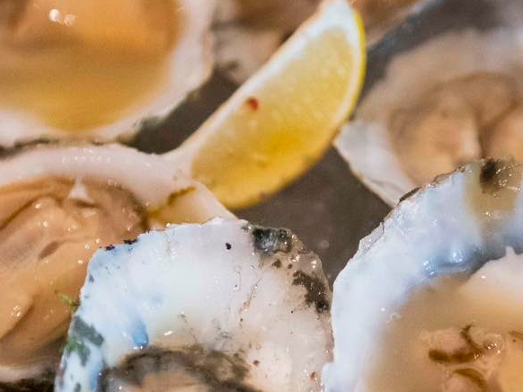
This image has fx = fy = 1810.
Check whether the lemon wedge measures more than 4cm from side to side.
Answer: no
